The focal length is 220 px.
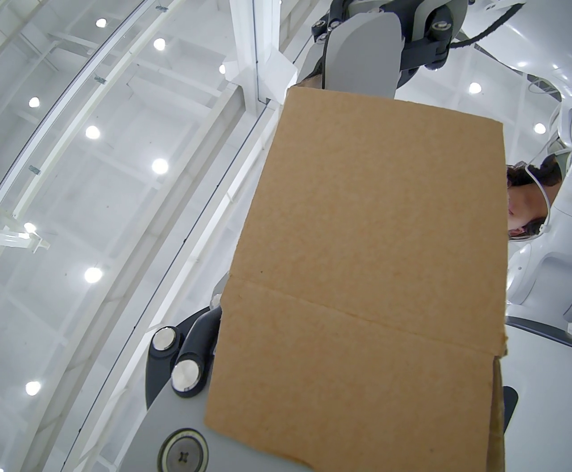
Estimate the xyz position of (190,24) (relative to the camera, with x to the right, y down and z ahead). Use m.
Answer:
(-1.388, -3.520, 3.465)

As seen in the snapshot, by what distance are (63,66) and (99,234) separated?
278.3cm

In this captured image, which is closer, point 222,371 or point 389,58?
point 222,371

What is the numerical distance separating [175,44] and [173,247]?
350.9 cm

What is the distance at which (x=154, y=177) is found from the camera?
136.75 inches

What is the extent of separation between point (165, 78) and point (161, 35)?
0.74m

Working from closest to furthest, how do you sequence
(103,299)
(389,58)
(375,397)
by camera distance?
(375,397) → (389,58) → (103,299)

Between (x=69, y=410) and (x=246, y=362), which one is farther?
(x=69, y=410)

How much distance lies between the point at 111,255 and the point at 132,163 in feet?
5.05

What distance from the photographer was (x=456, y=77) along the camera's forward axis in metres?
3.10

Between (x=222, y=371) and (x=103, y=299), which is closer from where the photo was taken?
(x=222, y=371)

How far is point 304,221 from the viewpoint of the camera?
5.4 cm

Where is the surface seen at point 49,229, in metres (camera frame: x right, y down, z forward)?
(-3.625, 0.001, 3.357)

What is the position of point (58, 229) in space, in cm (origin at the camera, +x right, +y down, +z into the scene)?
(-347.0, -0.5, 337.8)

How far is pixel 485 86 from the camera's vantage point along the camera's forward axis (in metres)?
3.00

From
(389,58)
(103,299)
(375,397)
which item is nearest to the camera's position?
(375,397)

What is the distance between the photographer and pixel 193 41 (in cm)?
344.1

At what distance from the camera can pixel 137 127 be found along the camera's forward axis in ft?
11.66

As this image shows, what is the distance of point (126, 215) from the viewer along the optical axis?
134.39 inches

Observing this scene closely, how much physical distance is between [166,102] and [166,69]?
576 mm

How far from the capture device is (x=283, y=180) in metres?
0.06

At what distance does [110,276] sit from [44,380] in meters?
2.23

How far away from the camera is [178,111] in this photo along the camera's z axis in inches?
139.72
